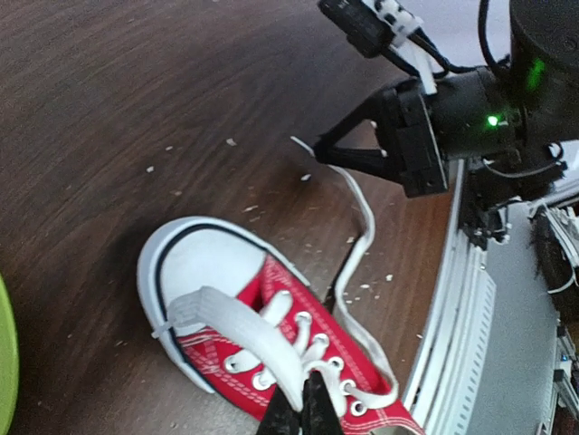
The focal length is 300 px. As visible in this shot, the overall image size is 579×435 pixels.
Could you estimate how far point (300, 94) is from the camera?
0.926ft

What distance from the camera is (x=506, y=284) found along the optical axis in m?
0.39

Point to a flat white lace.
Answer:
[237, 324]

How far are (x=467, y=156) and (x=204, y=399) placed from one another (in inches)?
8.80

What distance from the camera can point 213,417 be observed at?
0.16m

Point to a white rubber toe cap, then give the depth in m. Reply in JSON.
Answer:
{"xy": [208, 263], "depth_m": 0.144}

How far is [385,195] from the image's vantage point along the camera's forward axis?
29.9cm

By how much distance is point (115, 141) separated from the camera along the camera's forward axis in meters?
0.18

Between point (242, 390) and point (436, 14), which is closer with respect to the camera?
point (242, 390)

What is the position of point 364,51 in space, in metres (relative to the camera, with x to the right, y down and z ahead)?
(0.041, -0.108, 0.164)

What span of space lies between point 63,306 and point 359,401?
174 mm

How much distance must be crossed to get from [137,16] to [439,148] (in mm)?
283

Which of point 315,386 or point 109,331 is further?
point 109,331

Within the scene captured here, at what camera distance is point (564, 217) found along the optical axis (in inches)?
21.31

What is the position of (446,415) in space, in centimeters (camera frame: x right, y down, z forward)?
(15.6, 19.7, 25.1)

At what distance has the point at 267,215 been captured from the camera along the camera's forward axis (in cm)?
22.2

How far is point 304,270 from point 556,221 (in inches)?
26.38

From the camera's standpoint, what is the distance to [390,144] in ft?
0.60

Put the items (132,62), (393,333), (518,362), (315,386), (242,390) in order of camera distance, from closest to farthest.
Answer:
(315,386) → (242,390) → (132,62) → (393,333) → (518,362)
